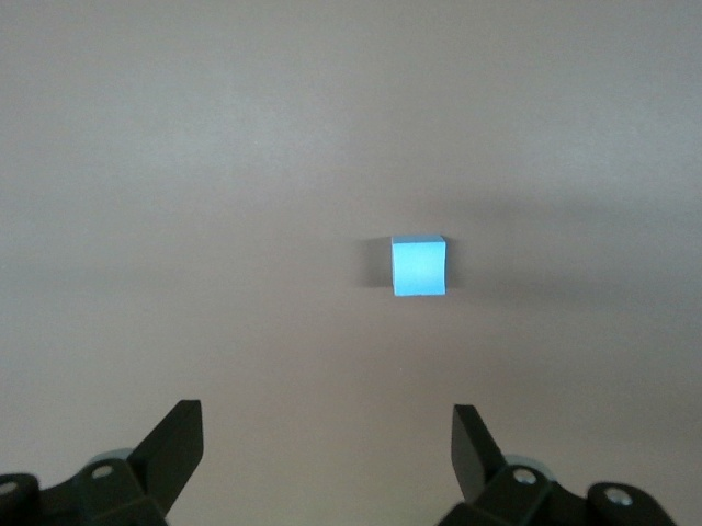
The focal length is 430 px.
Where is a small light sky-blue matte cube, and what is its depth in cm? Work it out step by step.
Location: (418, 254)
Edges: (393, 265), (444, 265)
Size in pixels = 444 - 393 = 51 px
Real size ≈ 5.9 cm
Depth = focal length * real size / size in pixels = 430 * 5.9 / 51 = 49.7 cm
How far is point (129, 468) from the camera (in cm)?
10.7
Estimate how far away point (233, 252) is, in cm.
55.4
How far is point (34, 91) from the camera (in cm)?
51.9
